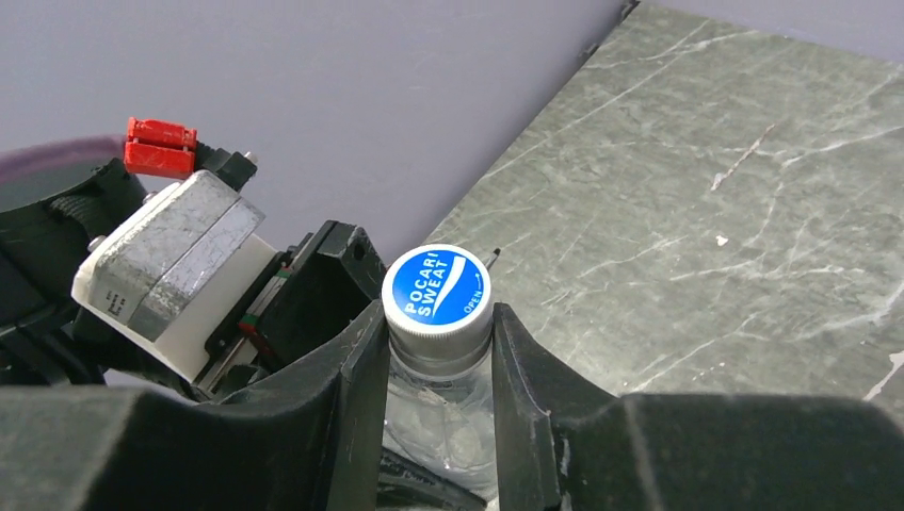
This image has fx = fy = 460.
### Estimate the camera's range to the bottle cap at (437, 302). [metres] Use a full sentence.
Along the camera's viewing axis, the bottle cap at (437, 302) is 0.118 metres out.

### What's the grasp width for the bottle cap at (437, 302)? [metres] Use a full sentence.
The physical width of the bottle cap at (437, 302) comes out to 0.027 metres.

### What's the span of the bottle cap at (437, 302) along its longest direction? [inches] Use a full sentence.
In real life, the bottle cap at (437, 302) is about 1.5 inches long.

